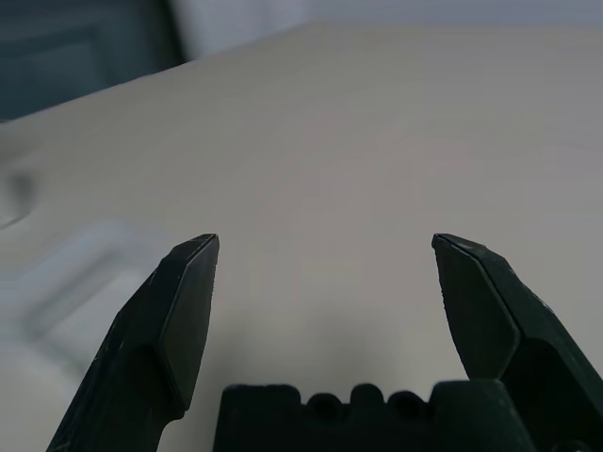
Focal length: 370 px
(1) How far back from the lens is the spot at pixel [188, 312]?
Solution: Measured from the camera, the spot at pixel [188, 312] is 9.4 cm away.
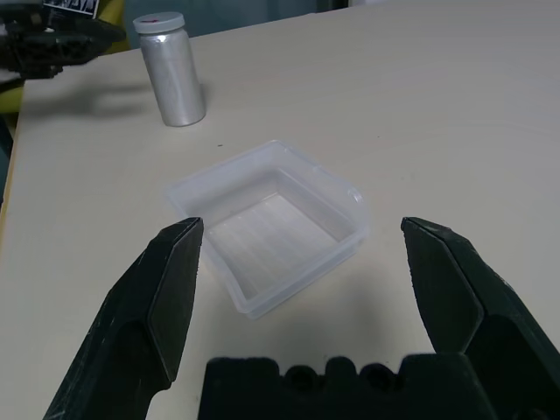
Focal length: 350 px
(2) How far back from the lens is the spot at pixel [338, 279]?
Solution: Measured from the camera, the spot at pixel [338, 279] is 21.5 cm away.
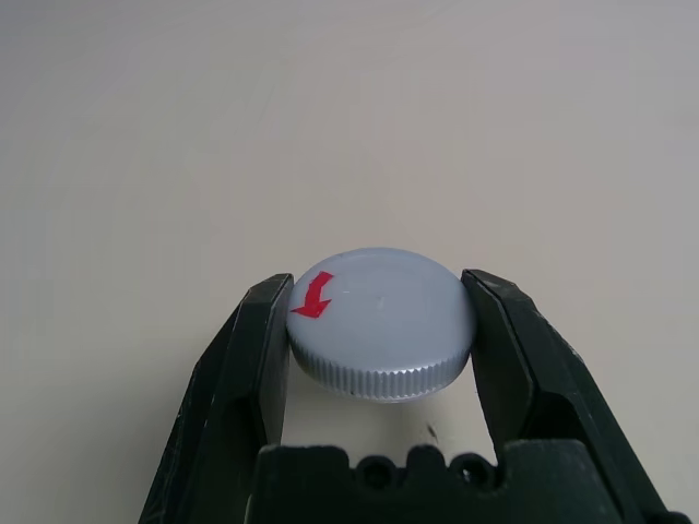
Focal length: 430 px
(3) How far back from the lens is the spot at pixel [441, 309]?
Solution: Measured from the camera, the spot at pixel [441, 309] is 10.9 cm away.
